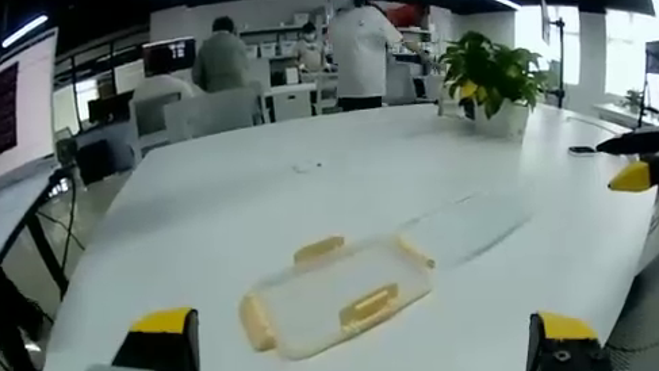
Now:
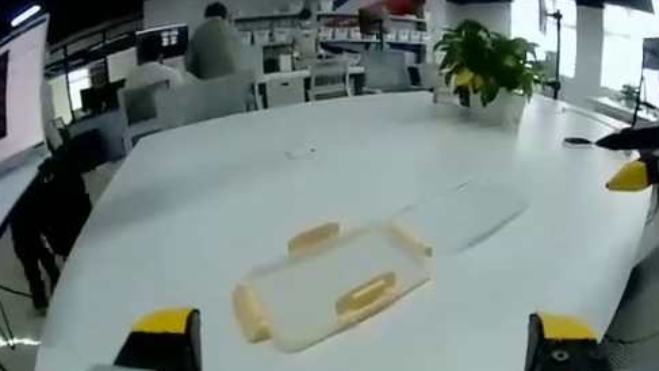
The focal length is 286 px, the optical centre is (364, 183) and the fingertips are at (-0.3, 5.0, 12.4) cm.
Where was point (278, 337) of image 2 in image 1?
[283, 346]
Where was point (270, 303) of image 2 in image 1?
[276, 314]
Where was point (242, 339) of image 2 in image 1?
[248, 347]
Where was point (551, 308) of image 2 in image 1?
[553, 310]
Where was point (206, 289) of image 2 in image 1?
[214, 298]
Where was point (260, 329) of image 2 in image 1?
[266, 338]
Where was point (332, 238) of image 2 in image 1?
[337, 251]
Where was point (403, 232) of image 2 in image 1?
[407, 245]
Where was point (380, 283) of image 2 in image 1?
[383, 294]
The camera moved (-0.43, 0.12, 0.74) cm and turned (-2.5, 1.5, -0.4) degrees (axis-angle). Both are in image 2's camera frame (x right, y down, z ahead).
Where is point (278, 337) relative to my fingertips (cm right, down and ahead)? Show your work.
In image 1: (283, 346)
Lens distortion: too large to triangulate
Estimated depth ≈ 20.8 cm
Right of the camera ≈ -7.3 cm
Down from the camera ≈ 13.0 cm
Offset = (right, down, depth) − fingertips = (-7.3, 13.0, 20.8) − (-0.3, 5.0, 12.4) = (-7.0, 8.0, 8.4) cm
Between the fingers? no
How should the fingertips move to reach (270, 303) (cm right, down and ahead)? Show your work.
In image 1: (276, 314)
Lens distortion: too large to triangulate
Estimated depth ≈ 24.2 cm
Right of the camera ≈ -8.9 cm
Down from the camera ≈ 11.4 cm
Offset = (right, down, depth) − fingertips = (-8.9, 11.4, 24.2) − (-0.3, 5.0, 12.4) = (-8.6, 6.4, 11.8) cm
Between the fingers? no
